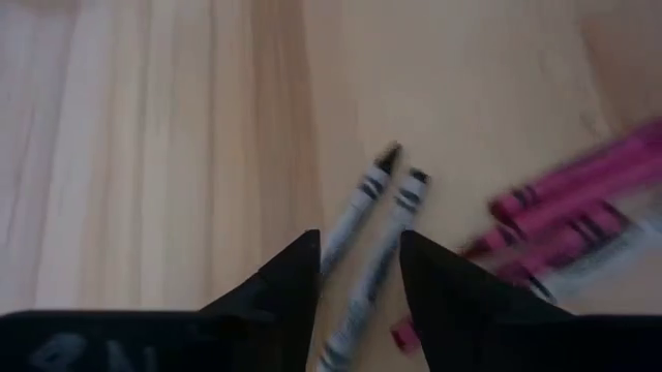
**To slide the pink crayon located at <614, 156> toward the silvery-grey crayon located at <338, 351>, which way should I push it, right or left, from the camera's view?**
left

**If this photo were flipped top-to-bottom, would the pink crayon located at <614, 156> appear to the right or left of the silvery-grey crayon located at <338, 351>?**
right

